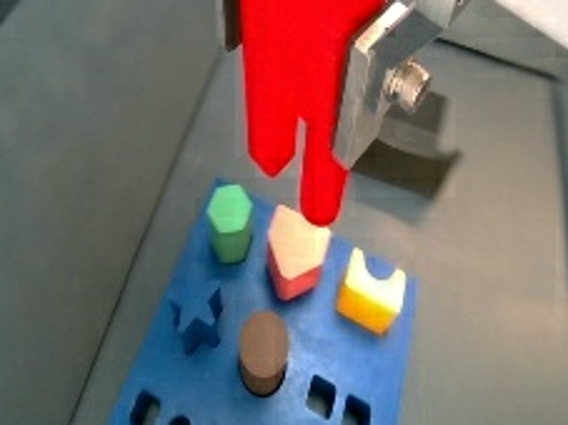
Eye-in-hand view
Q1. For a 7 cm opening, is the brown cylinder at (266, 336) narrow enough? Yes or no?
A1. yes

